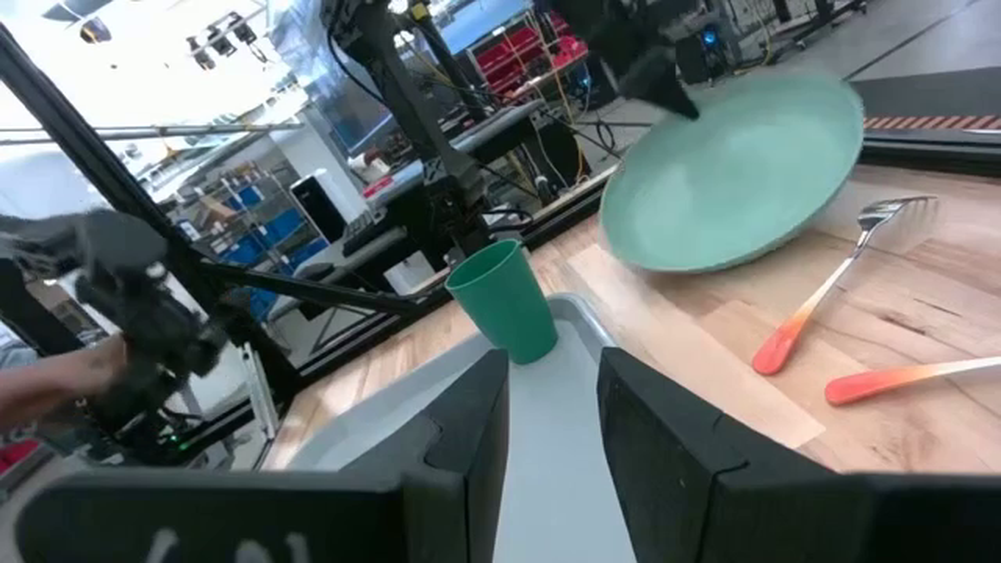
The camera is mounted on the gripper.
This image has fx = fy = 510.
If the cup @ (491, 283) started tipping sideways toward the orange-handled spoon @ (867, 383), which side of the cup @ (491, 283), left or right as the camera sees it, would need a brace?
Answer:
Right.
If the orange-handled spoon @ (867, 383) is towed to the left on screen, is it being pulled toward the cup @ (491, 283)?
Answer:
Yes.
If the true camera distance of the orange-handled spoon @ (867, 383) were mistakenly recorded as the distance of the fork @ (881, 211), would the recorded value for the fork @ (881, 211) be too low or too high?
Answer:
Too low.
